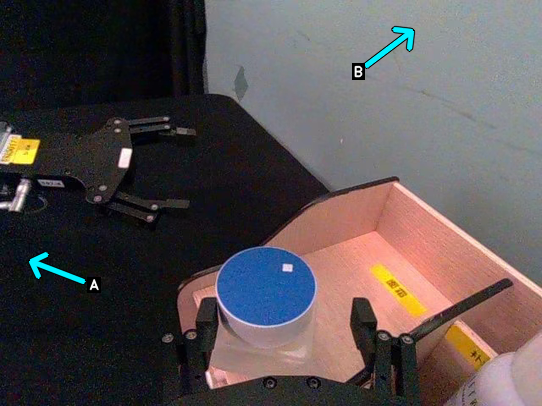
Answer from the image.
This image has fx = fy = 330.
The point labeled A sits 35.1 centimetres from the camera.
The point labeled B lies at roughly 32.3 centimetres from the camera.
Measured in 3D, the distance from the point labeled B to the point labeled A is 45.5 centimetres.
